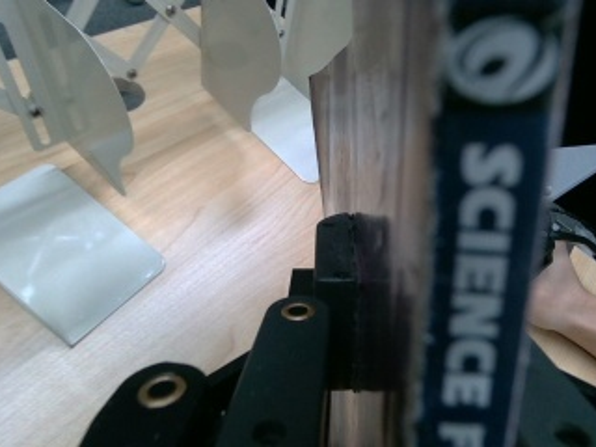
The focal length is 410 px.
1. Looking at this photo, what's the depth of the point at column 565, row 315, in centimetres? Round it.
31 cm
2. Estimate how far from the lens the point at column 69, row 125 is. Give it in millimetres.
307 mm
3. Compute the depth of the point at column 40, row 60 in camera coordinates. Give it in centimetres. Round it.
27 cm
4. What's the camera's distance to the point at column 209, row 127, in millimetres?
401 mm
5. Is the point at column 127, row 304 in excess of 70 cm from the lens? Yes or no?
no
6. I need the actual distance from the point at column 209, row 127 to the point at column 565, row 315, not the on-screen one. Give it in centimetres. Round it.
36 cm
